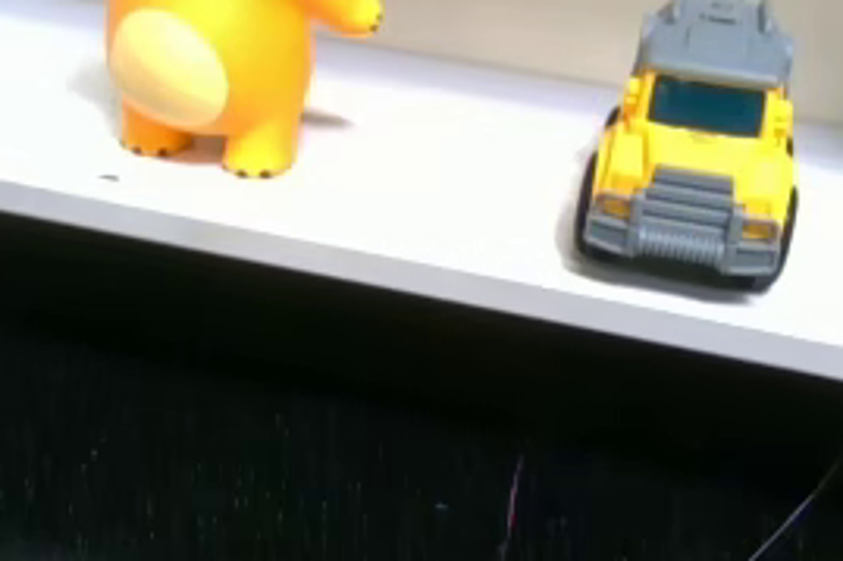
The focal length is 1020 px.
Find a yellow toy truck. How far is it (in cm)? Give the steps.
Location: (691, 195)
Endpoints: (611, 116), (790, 151)
Size in the image = sqrt((790 - 611)^2 + (151 - 116)^2) = 182 px
Actual size ≈ 5.2 cm
Distance from the camera = focal length * actual size / size in the image = 1020 * 5.2 / 182 = 29.1 cm
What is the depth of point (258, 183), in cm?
33.7
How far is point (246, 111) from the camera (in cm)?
32.5
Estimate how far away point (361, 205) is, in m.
0.332
